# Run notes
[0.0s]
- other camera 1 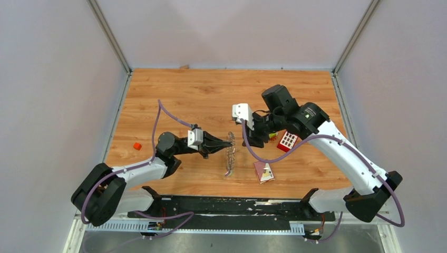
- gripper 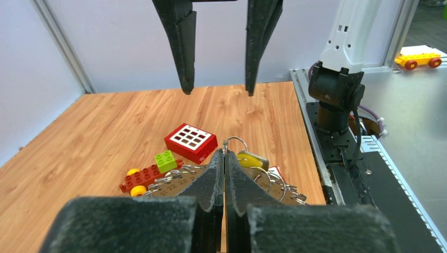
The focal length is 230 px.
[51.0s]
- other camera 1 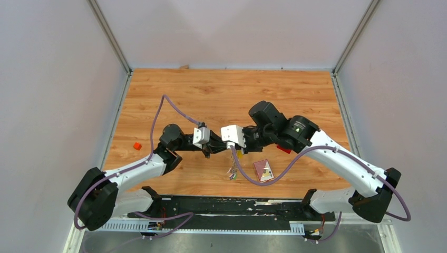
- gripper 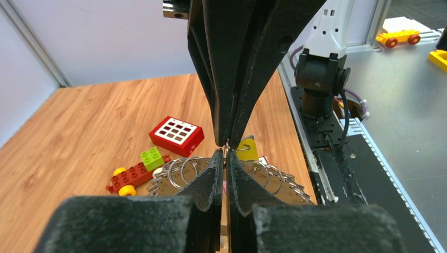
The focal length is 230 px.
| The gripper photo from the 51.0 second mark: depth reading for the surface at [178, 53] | 73.4 centimetres |
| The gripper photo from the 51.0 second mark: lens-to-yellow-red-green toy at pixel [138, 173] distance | 41.0 centimetres |
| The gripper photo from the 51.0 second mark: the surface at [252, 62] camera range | 11.4 centimetres |
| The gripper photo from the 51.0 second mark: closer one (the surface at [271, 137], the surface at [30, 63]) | The surface at [271, 137] |
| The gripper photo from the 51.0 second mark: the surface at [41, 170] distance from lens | 48.4 centimetres |
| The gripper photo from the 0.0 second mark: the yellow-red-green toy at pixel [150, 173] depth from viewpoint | 42.3 centimetres |
